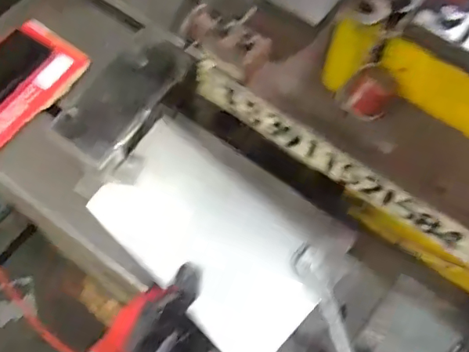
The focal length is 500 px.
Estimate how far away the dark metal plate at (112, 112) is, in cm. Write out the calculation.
Edges: (181, 49), (77, 155)
Real size ≈ 15.7 cm
Apparent size = √((181 − 77)² + (155 − 49)²) = 148 px
Distance = focal length × real size / apparent size = 500 × 15.7 / 148 = 53.0 cm
